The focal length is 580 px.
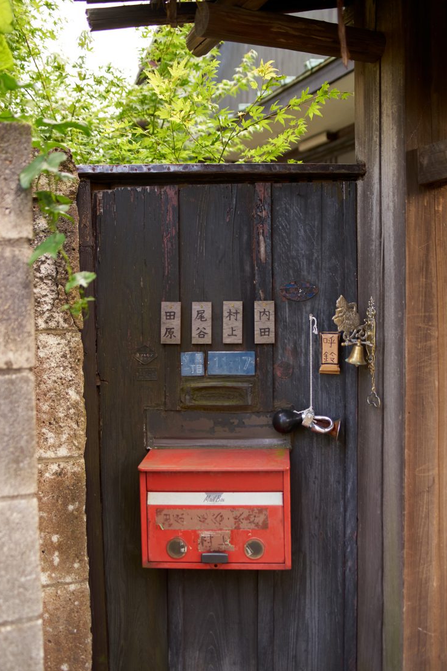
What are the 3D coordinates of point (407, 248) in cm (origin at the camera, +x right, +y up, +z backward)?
(75, 36, -236)

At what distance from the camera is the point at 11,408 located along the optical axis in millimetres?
1541

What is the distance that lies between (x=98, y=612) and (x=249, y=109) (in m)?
2.67

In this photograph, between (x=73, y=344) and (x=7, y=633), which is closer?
(x=7, y=633)

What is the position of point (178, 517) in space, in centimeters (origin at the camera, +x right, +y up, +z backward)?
(-19, -77, -243)

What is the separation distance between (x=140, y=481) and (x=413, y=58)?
2076 millimetres

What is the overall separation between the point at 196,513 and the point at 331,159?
5.20 meters

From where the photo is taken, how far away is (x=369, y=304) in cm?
255

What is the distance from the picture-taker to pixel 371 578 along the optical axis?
2.60m

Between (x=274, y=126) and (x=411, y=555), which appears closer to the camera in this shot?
(x=411, y=555)

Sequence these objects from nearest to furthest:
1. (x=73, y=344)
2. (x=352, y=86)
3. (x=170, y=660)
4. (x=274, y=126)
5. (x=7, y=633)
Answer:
1. (x=7, y=633)
2. (x=73, y=344)
3. (x=170, y=660)
4. (x=352, y=86)
5. (x=274, y=126)

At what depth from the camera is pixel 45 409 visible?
90.8 inches

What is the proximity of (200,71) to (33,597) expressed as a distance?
3.46 metres

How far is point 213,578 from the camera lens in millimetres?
2680

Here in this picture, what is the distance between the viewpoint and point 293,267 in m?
2.61

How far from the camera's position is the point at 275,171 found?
2.56 m

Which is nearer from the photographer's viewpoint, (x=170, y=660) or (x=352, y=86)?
(x=170, y=660)

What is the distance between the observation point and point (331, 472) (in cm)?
266

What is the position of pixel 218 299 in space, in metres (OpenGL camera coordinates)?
(-0.02, 0.16, -2.61)

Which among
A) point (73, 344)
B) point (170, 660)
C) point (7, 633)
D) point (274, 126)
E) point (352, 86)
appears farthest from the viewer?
point (274, 126)

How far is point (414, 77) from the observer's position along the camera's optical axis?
2377 mm

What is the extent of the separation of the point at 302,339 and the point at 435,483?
2.77 feet

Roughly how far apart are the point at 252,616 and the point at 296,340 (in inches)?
51.4
